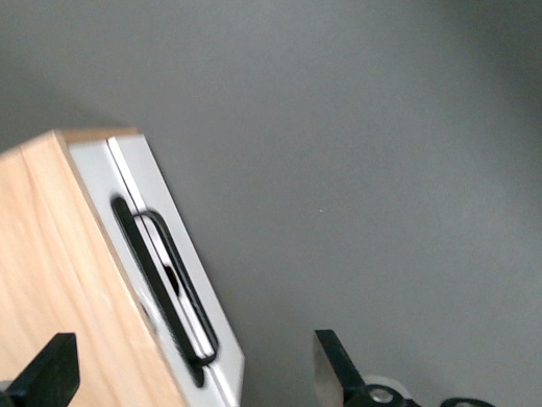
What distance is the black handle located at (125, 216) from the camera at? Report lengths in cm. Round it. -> approx. 37 centimeters
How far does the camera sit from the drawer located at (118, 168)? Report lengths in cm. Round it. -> approx. 41 centimeters
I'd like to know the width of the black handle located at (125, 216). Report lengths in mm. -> approx. 37 millimeters
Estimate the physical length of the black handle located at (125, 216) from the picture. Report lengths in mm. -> approx. 165 millimeters
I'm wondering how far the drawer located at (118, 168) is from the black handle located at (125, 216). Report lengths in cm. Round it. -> approx. 6 centimeters
